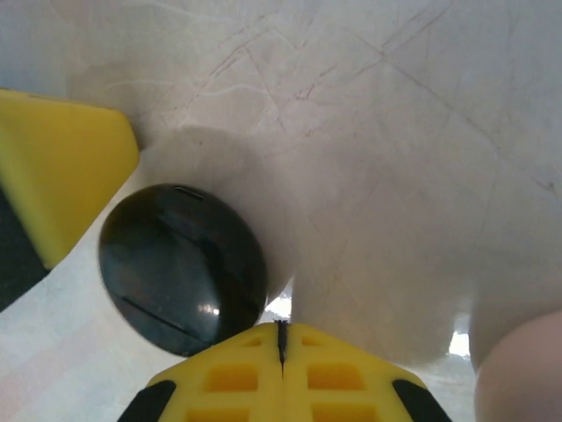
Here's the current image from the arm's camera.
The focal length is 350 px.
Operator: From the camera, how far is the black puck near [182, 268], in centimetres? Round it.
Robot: 8 cm
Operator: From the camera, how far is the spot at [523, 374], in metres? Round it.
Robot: 0.06 m
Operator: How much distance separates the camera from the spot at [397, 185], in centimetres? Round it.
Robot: 7 cm
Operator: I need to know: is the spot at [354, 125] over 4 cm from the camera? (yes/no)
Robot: Yes
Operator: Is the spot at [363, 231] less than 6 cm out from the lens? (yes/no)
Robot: No
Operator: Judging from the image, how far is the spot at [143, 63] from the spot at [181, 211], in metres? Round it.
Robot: 0.04 m
